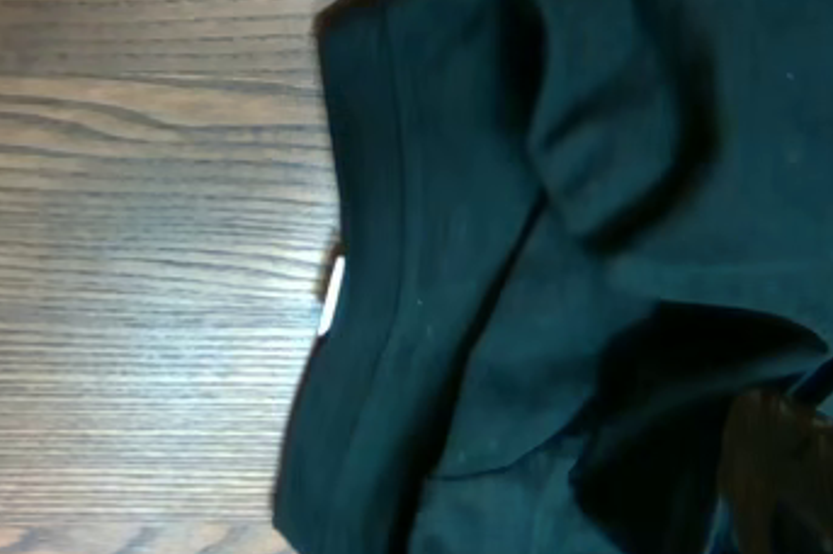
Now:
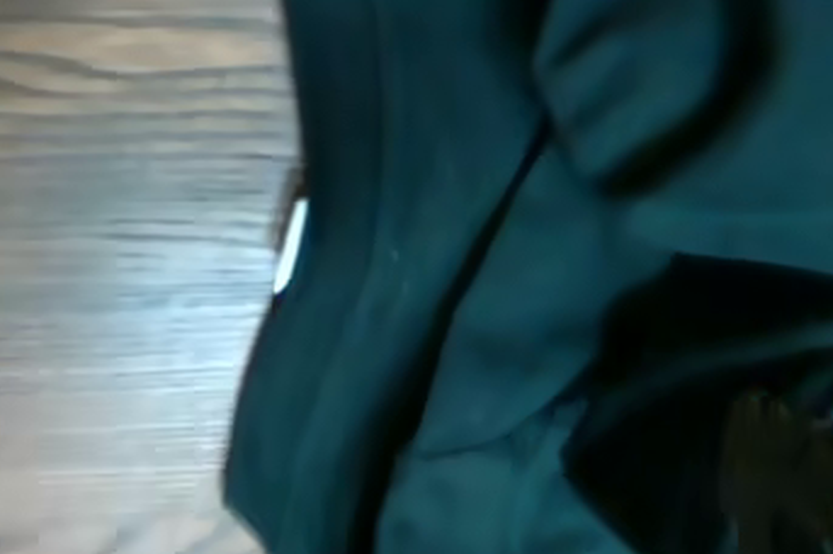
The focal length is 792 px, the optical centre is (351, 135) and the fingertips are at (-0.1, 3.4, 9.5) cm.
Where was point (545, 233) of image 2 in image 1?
[545, 284]
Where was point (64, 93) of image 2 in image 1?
[131, 139]
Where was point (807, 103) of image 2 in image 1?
[750, 173]
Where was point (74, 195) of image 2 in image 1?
[132, 225]
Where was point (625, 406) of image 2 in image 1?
[622, 435]
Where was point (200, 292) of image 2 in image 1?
[229, 314]
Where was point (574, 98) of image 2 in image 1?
[561, 173]
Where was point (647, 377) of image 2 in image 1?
[639, 408]
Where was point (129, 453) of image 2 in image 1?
[158, 456]
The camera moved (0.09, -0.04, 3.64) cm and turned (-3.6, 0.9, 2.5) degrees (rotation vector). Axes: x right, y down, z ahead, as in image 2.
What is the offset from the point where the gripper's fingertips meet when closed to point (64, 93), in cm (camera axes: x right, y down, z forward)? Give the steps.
In image 1: (131, 139)
Lens distortion: small
With the camera's turn undone = (131, 139) rotated by (3.6, -0.9, -2.5) degrees = (117, 99)
Parallax in x = 117 − 64 = 53 px
Pixels from centre = 117 − 351 = -234 px
Depth = (focal length × move right − pixels from centre × move ahead) ÷ parallax = (792 × 0.09 − (-234) × 3.64) ÷ 53 = (71.28 − (-851.76)) ÷ 53 = 923.04 ÷ 53 = 17.4 cm
Right of the camera = (x − centre x) × depth ÷ focal length = (64 − 351) × 17.4 ÷ 792 = -6.3 cm
Down from the camera = (y − centre y) × depth ÷ focal length = (93 − 135) × 17.4 ÷ 792 = -0.9 cm
Offset = (right, down, depth) − fingertips = (-6.3, -0.9, 17.4) − (-0.1, 3.4, 9.5) = (-6.2, -4.3, 7.9) cm
Would closing now pinch that exact spot? no
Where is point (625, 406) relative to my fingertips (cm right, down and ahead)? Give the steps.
In image 1: (622, 435)
Lens distortion: small
With the camera's turn undone = (622, 435) rotated by (3.6, -0.9, -2.5) degrees = (614, 367)
Parallax in y = 367 − 406 = -39 px
Pixels from centre = 367 − 135 = 232 px
Depth = (focal length × move down − pixels from centre × move ahead) ÷ parallax = (792 × (-0.04) − 232 × 3.64) ÷ (-39) = (-31.68 − 844.48) ÷ (-39) = -876.16 ÷ (-39) = 22.5 cm
Right of the camera = (x − centre x) × depth ÷ focal length = (625 − 351) × 22.5 ÷ 792 = 7.8 cm
Down from the camera = (y − centre y) × depth ÷ focal length = (406 − 135) × 22.5 ÷ 792 = 7.7 cm
Offset = (right, down, depth) − fingertips = (7.8, 7.7, 22.5) − (-0.1, 3.4, 9.5) = (7.9, 4.3, 13.0) cm
Would closing now pinch that exact spot? no
